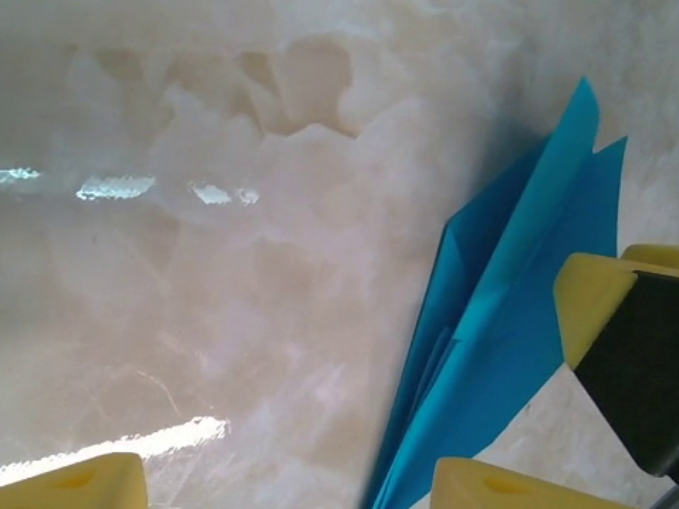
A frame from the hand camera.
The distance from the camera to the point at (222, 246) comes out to 14.4 centimeters.
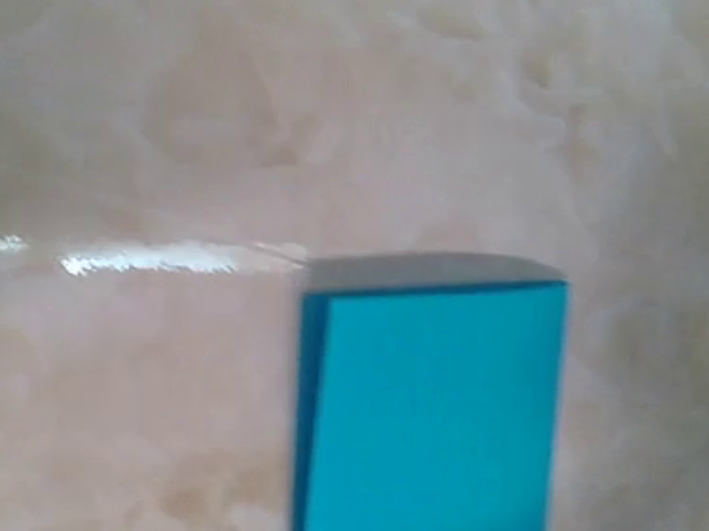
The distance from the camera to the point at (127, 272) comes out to 13.8 centimeters.
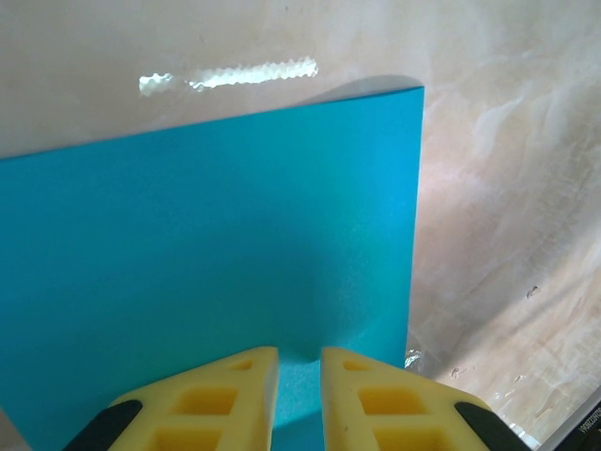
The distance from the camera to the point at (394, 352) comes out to 12.1 centimeters.
